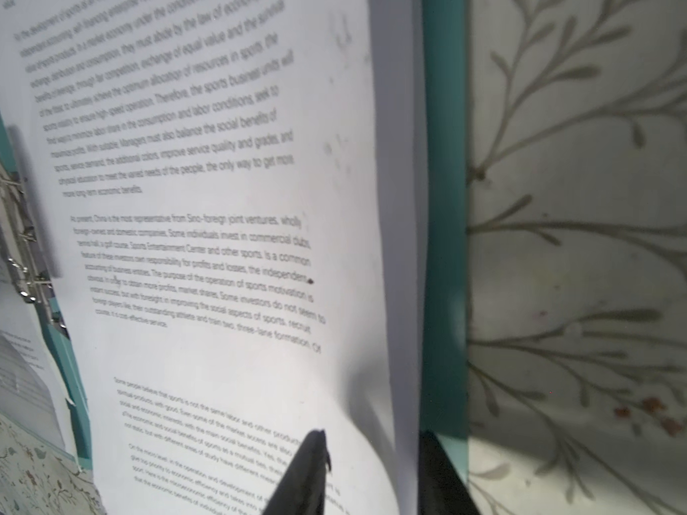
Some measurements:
**Is the distance from the camera to the spot at [21, 241] greater than the distance to the spot at [435, 102]? (Y/N)**
Y

**Does the spot at [635, 499] or the spot at [3, 387] sit farther from the camera?**
the spot at [3, 387]

**If I'm looking through this camera, how far away is the spot at [282, 100] (millimetres)? A rough figure will do.**
90 mm

**distance camera the spot at [473, 137]
In millimetres, please. A rough figure will do.**
73 mm

**Need depth of the spot at [438, 140] from the camera. In millimetres, please. A rough figure will do.**
77 mm

**Please determine how far apart the spot at [438, 140] and the spot at [3, 387] are. In millimetres, please. A rough figure will do.**
435 mm

